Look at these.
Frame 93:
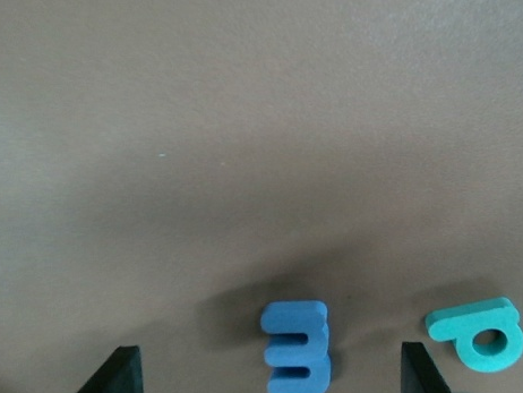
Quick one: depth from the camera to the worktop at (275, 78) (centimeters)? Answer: 14.7
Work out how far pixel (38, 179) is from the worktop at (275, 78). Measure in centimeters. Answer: 9.6
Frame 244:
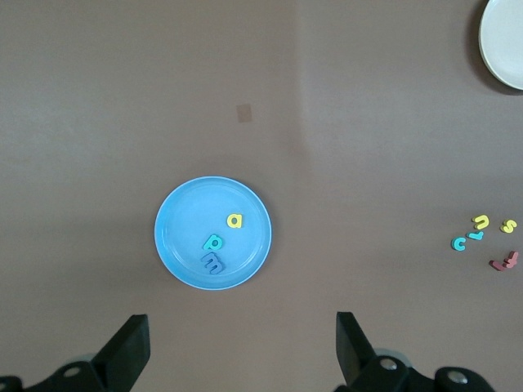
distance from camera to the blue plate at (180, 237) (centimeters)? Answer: 55.5
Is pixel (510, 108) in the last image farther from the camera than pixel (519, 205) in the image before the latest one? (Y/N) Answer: Y
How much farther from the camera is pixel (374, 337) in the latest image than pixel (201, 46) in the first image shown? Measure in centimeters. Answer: 45.0
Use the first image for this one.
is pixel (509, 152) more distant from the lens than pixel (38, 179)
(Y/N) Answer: N
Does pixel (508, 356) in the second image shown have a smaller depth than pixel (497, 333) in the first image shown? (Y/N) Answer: N
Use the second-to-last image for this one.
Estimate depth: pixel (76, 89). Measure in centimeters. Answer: 16.0
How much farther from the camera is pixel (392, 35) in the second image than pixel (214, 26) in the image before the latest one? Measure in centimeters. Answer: 39.1
